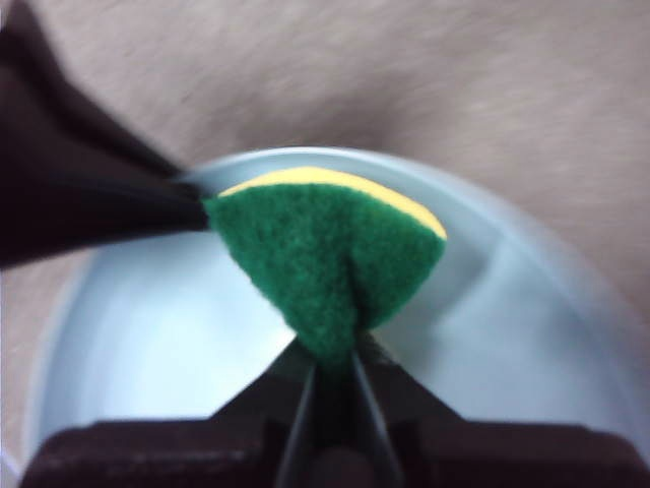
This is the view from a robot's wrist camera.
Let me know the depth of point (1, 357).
0.279m or so.
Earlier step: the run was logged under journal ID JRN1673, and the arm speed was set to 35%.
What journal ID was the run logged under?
The run was logged under journal ID JRN1673.
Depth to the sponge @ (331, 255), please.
That's 0.138m.
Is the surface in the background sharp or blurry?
Blurry.
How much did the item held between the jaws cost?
I can't tell its price from the photo.
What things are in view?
A green and yellow sponge, a pale blue round dish, dark gripper fingers and a brownish surface.
